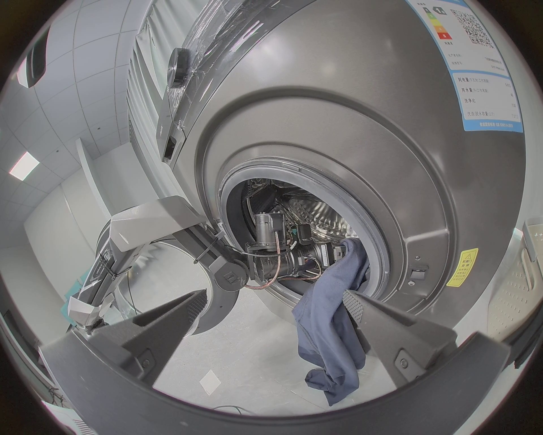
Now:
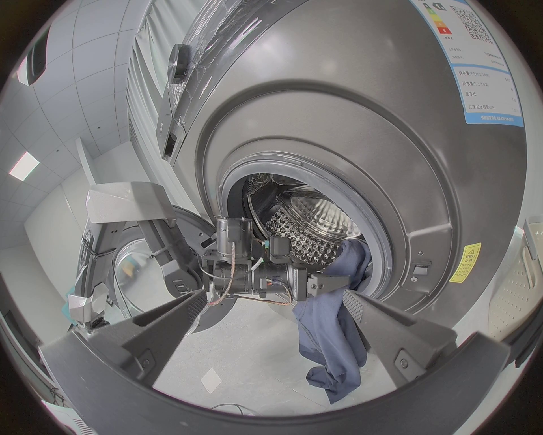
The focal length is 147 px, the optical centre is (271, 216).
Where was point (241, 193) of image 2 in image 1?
[240, 196]
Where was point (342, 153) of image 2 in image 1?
[339, 159]
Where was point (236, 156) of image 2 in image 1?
[235, 161]
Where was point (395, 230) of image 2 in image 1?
[392, 235]
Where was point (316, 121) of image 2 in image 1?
[314, 127]
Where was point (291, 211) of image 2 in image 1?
[290, 213]
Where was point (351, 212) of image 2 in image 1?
[349, 218]
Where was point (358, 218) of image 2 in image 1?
[355, 223]
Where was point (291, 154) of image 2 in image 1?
[289, 160]
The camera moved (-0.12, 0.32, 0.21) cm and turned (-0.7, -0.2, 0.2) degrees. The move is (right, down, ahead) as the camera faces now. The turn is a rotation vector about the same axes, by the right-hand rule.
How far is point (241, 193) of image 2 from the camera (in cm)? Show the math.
Match in image 1: (240, 196)
Lens distortion: small
Without the rotation = (240, 196) rotated by (0.7, 0.2, -0.2) degrees = (240, 194)
Disparity in x = 240 - 241 = -1 px, too small to triangulate
Depth by eye ≈ 30.6 cm
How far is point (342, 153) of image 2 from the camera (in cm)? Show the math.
Match in image 1: (339, 159)
Lens distortion: too large to triangulate
Depth by eye ≈ 11.0 cm
